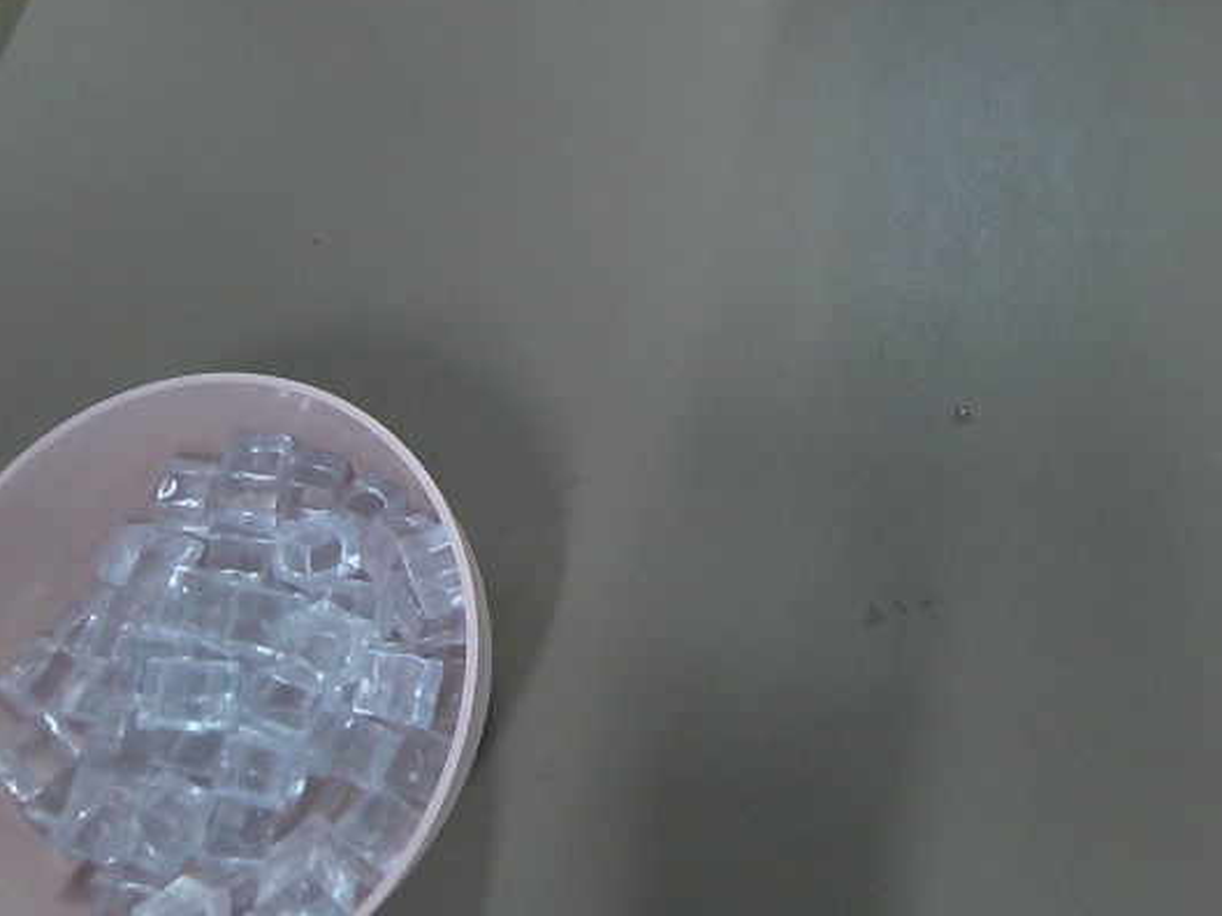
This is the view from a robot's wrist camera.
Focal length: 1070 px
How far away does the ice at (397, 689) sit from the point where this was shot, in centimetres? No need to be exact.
I'd say 37 cm.
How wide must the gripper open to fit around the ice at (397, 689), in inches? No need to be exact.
1 in
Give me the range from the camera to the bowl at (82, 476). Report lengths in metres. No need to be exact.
Roughly 0.39 m.
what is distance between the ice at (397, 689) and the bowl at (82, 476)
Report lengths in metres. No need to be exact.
About 0.14 m apart.
